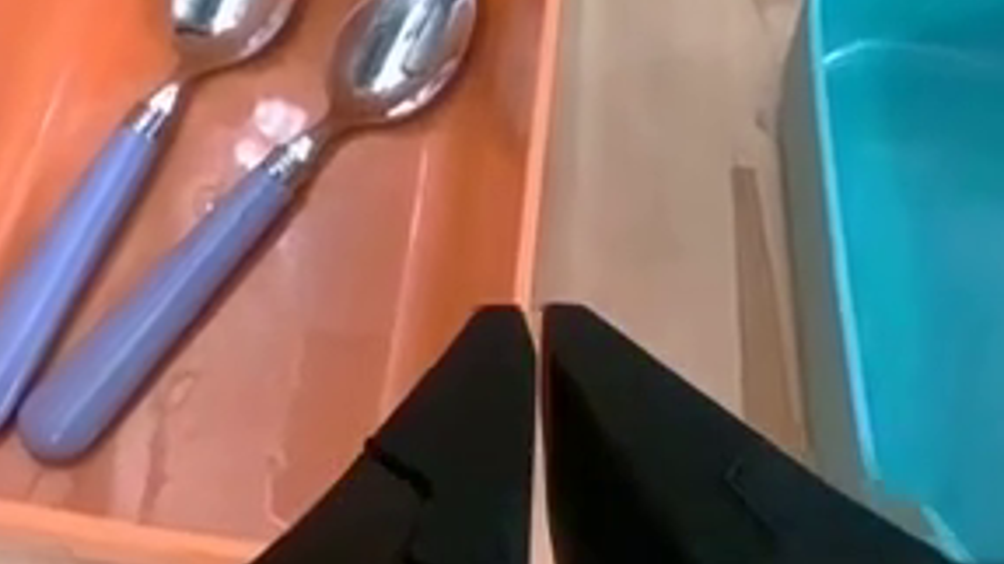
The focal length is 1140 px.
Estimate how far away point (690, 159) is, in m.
0.32
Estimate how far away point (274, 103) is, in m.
0.31
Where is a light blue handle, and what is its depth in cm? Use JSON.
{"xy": [78, 401], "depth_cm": 25.6}
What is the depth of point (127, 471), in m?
0.25
